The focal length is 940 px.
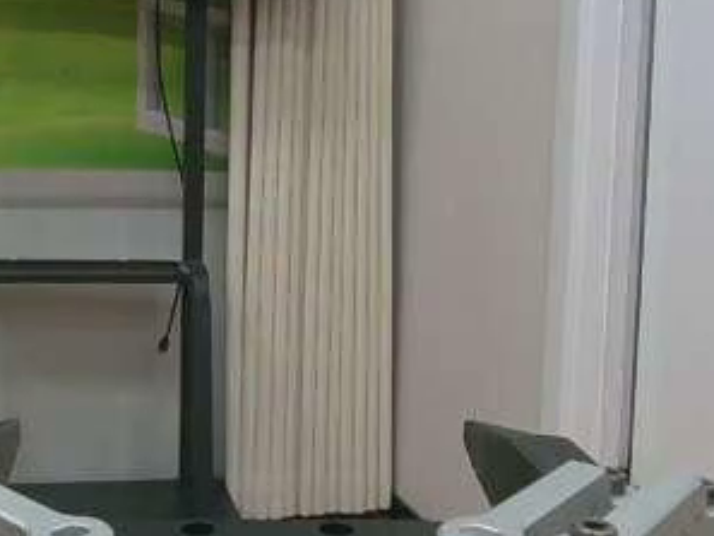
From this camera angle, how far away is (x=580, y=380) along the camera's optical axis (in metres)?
1.566

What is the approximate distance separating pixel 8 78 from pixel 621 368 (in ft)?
4.332

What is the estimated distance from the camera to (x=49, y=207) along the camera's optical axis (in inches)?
77.45

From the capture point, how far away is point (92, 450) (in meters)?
2.066

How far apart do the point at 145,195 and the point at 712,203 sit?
1.113 meters

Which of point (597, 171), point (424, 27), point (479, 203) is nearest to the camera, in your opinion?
point (597, 171)

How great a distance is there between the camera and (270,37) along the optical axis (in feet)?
6.430

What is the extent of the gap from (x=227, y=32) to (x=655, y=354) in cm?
108.5

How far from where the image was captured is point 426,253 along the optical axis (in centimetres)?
200.1

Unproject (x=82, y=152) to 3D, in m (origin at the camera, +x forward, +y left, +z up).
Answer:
(1.977, 0.596, 0.252)

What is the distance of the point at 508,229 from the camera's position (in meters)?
1.712

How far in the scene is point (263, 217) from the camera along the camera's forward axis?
6.531 feet

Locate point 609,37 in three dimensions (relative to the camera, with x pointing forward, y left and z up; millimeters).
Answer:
(1514, -382, 358)

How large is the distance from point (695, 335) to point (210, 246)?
98.5 centimetres

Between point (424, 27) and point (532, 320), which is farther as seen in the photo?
point (424, 27)

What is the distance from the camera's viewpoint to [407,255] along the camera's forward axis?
2086 mm

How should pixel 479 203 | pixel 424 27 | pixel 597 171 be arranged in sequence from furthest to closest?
pixel 424 27, pixel 479 203, pixel 597 171

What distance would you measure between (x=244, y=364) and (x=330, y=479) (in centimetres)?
32.4

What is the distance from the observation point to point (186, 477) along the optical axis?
202.2cm

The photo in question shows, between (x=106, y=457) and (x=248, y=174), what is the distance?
71.8cm

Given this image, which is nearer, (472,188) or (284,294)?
(472,188)

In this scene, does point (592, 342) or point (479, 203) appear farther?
point (479, 203)

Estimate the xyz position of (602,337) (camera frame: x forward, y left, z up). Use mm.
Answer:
(1569, -377, -107)
